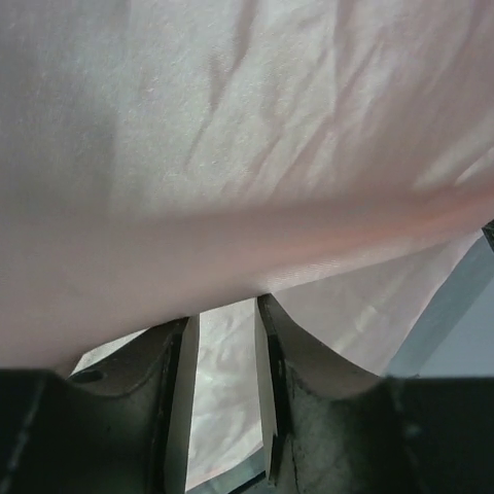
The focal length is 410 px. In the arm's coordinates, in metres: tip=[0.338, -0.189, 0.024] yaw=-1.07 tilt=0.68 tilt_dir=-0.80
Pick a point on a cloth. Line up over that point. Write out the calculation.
Cloth: pixel (119, 167)
Going straight down, the gripper lands at: (199, 273)
Error right in the image ≈ -0.022 m
Error up in the image ≈ 0.054 m
Image right, in the arm's axes = (cos(yaw), sin(yaw)) = (cos(-1.07), sin(-1.07)) = (0.480, -0.877)
Image up, in the arm's axes = (-sin(yaw), cos(yaw)) = (0.877, 0.480)
Move = error right × image right + error up × image up = -0.022 × (0.480, -0.877) + 0.054 × (0.877, 0.480) = (0.037, 0.045) m
Target = tip + move = (0.338, -0.189) + (0.037, 0.045) = (0.375, -0.144) m
Length of the move = √(0.037² + 0.045²) = 0.058 m
Already lined up (within 0.02 m)? 0.058 ≥ 0.02, so no
